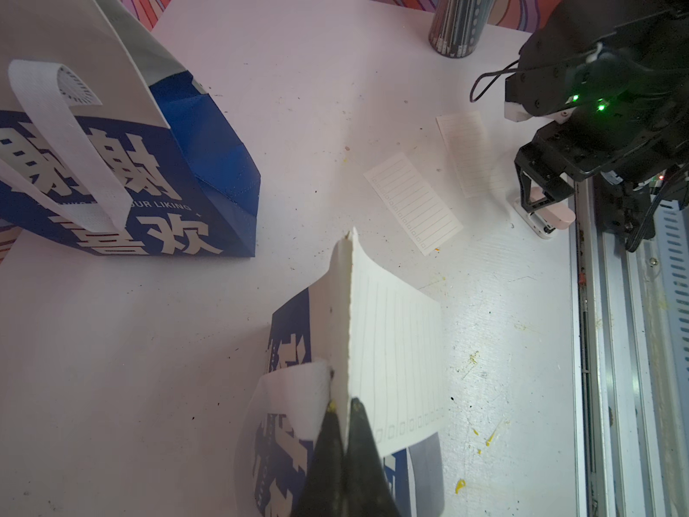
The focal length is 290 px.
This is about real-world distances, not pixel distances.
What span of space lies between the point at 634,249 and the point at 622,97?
21.7 cm

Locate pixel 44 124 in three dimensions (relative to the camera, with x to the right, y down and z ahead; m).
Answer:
(-0.175, -0.073, 0.165)

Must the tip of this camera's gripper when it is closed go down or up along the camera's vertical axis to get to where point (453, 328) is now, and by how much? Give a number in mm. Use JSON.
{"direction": "down", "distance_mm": 30}

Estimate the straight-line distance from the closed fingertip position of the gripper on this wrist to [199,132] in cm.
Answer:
23.5

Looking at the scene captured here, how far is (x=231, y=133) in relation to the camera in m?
0.284

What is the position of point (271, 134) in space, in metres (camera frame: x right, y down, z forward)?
(-0.110, -0.173, 0.428)

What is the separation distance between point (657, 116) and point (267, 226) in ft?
1.336

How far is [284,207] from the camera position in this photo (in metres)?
0.391

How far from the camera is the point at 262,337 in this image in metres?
0.338

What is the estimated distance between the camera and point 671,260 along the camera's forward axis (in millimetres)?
385

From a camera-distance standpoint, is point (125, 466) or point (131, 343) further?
point (131, 343)

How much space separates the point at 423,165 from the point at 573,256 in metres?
0.226

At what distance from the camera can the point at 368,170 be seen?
414mm

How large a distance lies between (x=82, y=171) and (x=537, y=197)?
0.453m

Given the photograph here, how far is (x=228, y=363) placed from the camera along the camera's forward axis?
0.328 meters

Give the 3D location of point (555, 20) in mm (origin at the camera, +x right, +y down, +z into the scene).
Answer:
(160, -170, 219)

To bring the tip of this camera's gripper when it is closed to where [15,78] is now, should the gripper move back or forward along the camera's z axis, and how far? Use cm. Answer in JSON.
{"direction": "forward", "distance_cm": 5.3}

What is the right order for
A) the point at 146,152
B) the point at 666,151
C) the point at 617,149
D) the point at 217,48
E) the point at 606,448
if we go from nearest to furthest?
1. the point at 146,152
2. the point at 617,149
3. the point at 606,448
4. the point at 666,151
5. the point at 217,48

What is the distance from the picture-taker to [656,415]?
12.85 inches

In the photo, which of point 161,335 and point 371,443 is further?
point 161,335

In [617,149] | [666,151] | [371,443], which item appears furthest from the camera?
[666,151]

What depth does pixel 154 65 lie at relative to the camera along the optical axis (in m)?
0.177

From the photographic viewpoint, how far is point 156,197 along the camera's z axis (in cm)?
24.9

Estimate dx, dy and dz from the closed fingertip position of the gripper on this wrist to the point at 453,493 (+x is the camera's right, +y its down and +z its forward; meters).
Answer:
(0.111, 0.174, 0.201)

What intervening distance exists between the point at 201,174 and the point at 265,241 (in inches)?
5.89

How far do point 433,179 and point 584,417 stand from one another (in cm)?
31.6

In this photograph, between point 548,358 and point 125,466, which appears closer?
point 125,466
